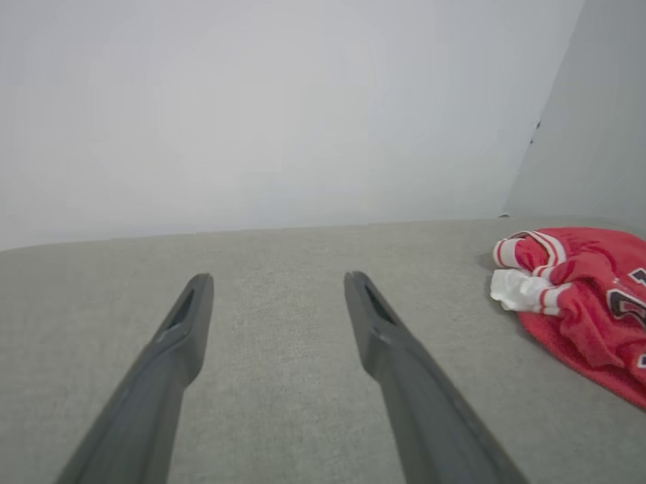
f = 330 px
Check whether point (261,326) lies at a greater depth than point (44,448). (Y/N)
Answer: Y
For point (151,391) and point (463,236), whose distance to the camera is larger?
Answer: Checking point (151,391) against point (463,236), the farther from the camera turns out to be point (463,236).
Is point (492,343) or is point (118,345) the farther one from the camera?
Answer: Depth comparison of point (492,343) and point (118,345): the farther is point (492,343).
Depth estimate for point (340,236), please.
Answer: The camera sees point (340,236) at a depth of 445 millimeters.
Can you estimate how far point (151,391) is from point (463,236)?
Answer: Straight-line distance, point (463,236) to point (151,391): 465 millimeters.
